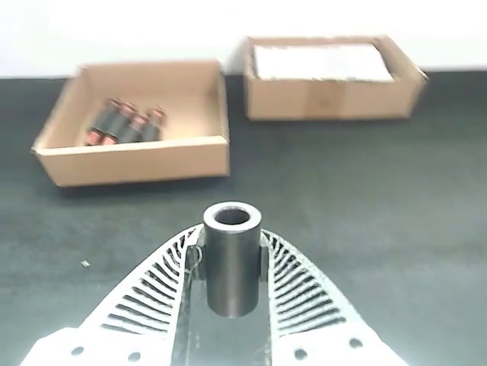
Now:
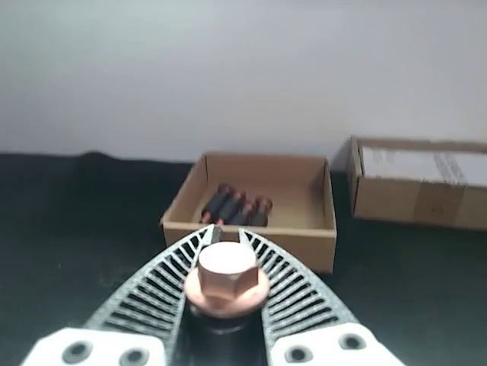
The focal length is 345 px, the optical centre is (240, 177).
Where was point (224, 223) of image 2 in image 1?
[114, 142]
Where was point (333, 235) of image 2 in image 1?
[225, 142]
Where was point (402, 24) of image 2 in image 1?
out of view
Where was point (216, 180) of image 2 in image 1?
[103, 94]
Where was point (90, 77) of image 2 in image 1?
out of view
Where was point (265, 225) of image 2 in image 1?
[159, 139]
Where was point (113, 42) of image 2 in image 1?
out of view
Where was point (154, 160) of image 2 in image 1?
[26, 77]
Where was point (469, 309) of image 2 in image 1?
[347, 194]
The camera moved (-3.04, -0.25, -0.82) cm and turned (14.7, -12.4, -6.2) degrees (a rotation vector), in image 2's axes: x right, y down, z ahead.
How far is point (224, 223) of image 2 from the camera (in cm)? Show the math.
Match in image 1: (114, 142)
Lens distortion: small
Without the rotation = (114, 142) rotated by (-14.7, 12.4, 6.2) degrees = (193, 222)
Disparity in x = 193 - 224 = -31 px
Pixels from centre = 193 - 240 = -47 px
Depth = (focal length · move right - pixels from centre · move ahead) / disparity = (345 · (-3.04) - (-47) · (-0.82)) / (-31) = (-1048.8 - 38.54) / (-31) = -1087.34 / (-31) = 35.1 cm
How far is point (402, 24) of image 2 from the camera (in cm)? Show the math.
Match in image 1: out of view, so can't triangulate
Depth ≈ 38.3 cm
